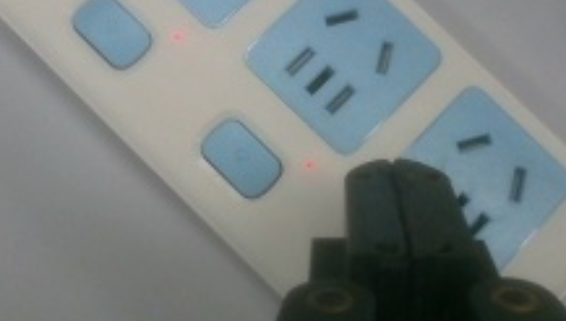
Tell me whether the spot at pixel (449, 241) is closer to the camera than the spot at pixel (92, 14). Yes.
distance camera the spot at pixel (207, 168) 0.129 meters.
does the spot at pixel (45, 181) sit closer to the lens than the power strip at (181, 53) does No.
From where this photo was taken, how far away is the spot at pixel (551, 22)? 0.162 meters.
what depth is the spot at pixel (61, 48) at 0.134 meters.
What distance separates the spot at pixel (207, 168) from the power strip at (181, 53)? 0.027 meters.
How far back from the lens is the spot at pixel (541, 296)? 0.068 meters.
